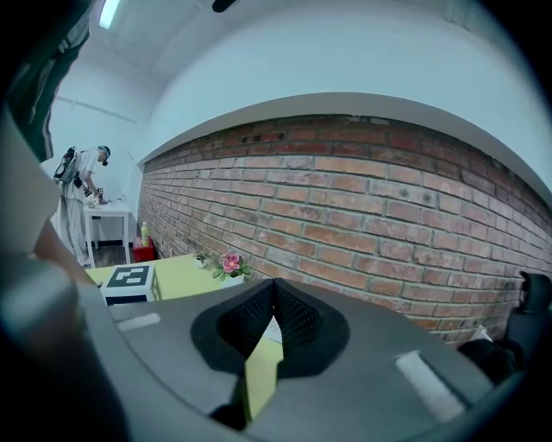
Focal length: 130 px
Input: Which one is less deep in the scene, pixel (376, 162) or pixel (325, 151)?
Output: pixel (376, 162)
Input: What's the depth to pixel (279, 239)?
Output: 460mm
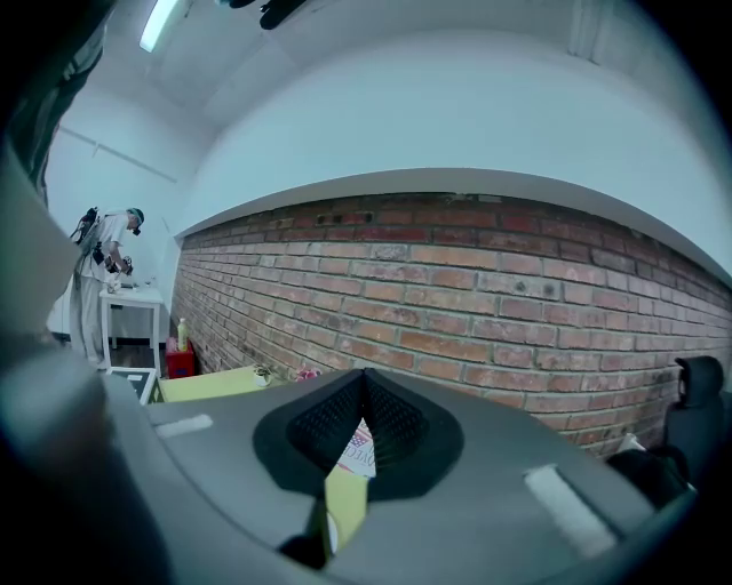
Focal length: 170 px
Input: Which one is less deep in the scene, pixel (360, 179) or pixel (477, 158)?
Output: pixel (477, 158)
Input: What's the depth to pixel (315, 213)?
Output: 621mm
